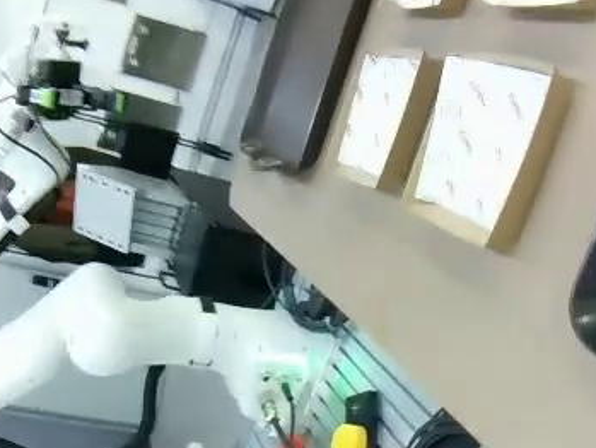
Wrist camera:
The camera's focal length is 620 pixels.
1. Tell me how far into the scene the point at (9, 137) sits, measured from the camera. Use centimeters.
83.8 cm.
2. I want to know how far the point at (0, 100) is from the camera. Use centimeters.
82.7 cm.
3. Of the two, the point at (21, 29) and the point at (391, 383), which is closest to the camera?
The point at (391, 383).
4. From the camera's viewpoint, is the point at (257, 161) closer in than the point at (214, 98)? (yes/no)
Yes.
5. Find the distance between the point at (0, 100) and the point at (391, 383). Use centimeters.
68.3 cm.
6. What's the distance from my viewpoint to the point at (45, 147)? Use centimeters.
88.2 cm.
